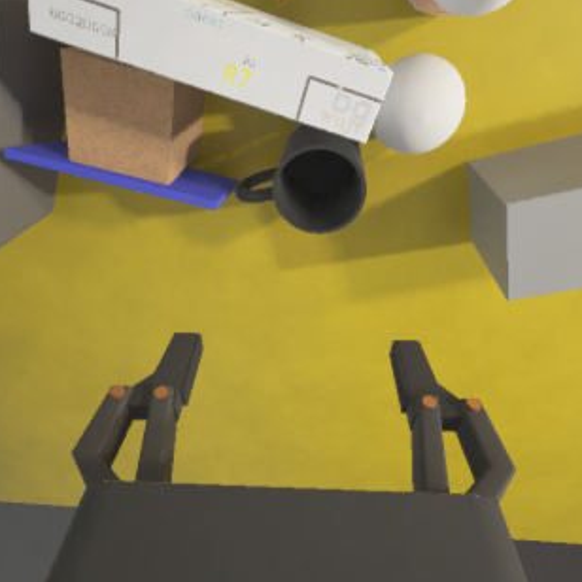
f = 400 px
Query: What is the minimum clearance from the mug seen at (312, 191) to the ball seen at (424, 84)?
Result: About 1.7 cm
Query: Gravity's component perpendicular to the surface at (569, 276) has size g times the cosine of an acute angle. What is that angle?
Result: About 0°
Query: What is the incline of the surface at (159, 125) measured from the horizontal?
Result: About 0°
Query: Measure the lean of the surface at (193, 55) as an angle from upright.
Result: About 90°
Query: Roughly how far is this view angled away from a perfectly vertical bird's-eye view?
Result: About 36°
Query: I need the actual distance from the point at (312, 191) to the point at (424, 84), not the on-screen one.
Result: About 13.4 cm
